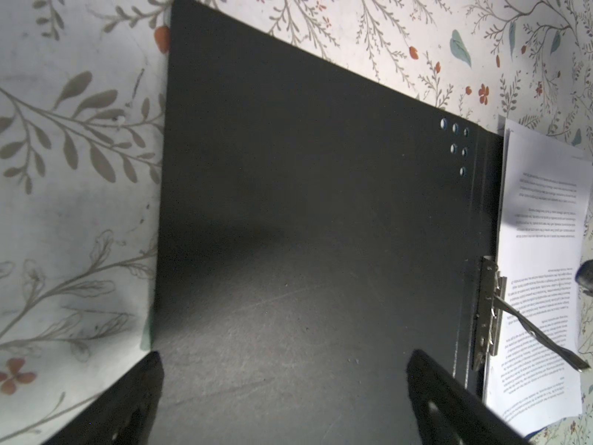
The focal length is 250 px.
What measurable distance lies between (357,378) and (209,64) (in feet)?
0.627

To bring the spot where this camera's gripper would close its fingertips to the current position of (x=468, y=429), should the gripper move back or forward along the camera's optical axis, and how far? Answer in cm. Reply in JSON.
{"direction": "back", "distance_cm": 2.7}

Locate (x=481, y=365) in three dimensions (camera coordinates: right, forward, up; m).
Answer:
(0.174, 0.245, -0.126)

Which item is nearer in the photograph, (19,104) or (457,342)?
(19,104)

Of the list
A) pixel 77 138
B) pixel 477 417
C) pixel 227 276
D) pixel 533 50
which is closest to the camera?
pixel 477 417

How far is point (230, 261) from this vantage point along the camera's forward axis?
0.122m

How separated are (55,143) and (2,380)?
0.083 metres

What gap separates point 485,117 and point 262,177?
21.8 centimetres

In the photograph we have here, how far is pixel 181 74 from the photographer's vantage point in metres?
0.107

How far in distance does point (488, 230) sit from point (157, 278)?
0.891 ft

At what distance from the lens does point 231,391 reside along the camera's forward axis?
0.415 feet

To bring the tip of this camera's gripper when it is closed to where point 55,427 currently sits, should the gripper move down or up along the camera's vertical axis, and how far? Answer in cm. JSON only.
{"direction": "down", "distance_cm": 2.4}

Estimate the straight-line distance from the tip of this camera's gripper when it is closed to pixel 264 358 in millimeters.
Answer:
46

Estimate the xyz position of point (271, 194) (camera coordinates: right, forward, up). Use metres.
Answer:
(-0.013, 0.131, 0.014)

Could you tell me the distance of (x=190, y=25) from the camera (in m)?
0.108

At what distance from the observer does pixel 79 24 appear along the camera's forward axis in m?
0.090

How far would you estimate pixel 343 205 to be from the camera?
0.155 metres

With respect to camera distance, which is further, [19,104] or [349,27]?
[349,27]

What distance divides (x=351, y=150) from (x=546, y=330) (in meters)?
0.342

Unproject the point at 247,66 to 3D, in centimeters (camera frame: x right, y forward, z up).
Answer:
(-2.5, 12.1, 7.1)

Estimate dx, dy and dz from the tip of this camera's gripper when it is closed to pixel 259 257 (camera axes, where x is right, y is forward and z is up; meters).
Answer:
(-0.014, 0.036, 0.034)

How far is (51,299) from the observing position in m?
0.090

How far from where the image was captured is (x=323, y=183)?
0.147 m

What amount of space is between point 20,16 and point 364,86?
0.158 m

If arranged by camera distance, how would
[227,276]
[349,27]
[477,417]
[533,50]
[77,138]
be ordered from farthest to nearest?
1. [533,50]
2. [349,27]
3. [227,276]
4. [77,138]
5. [477,417]

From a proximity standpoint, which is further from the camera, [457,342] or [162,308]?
[457,342]

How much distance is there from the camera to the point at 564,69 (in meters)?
0.300
